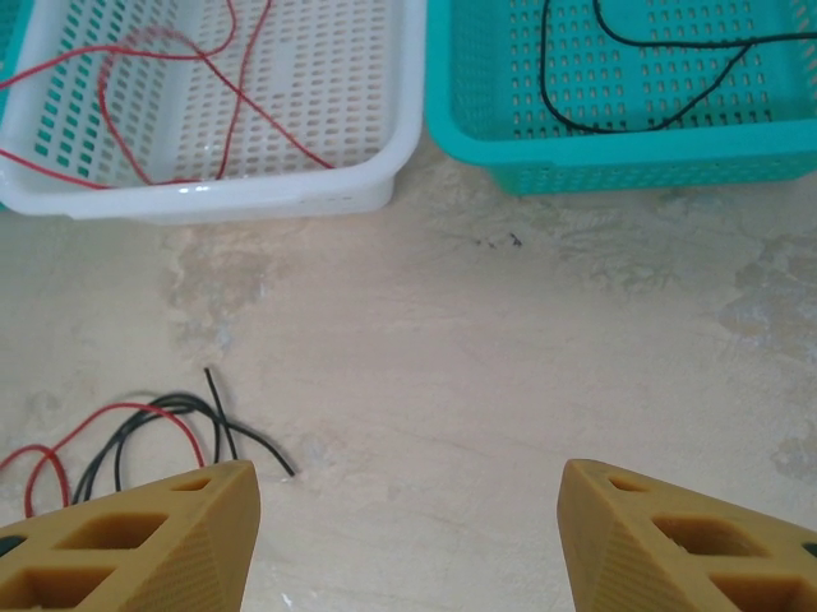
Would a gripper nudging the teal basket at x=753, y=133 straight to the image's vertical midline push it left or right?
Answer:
left
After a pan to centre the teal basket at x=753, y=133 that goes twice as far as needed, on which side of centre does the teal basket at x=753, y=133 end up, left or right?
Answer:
left
